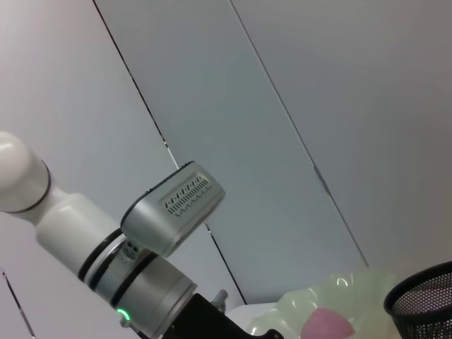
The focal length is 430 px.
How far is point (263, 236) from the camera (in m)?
0.816
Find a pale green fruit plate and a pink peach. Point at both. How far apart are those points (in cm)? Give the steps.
Pale green fruit plate: pixel (353, 296), depth ~ 58.7 cm
Pink peach: pixel (328, 326), depth ~ 49.9 cm
Offset in the image plane ~ 5.4 cm
Depth offset = 58.7 - 49.9 = 8.8 cm
Total distance = sqrt(offset in the image plane**2 + depth offset**2) = sqrt(5.4**2 + 8.8**2) = 10.3 cm
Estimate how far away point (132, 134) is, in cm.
94.9
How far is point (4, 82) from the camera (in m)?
0.854
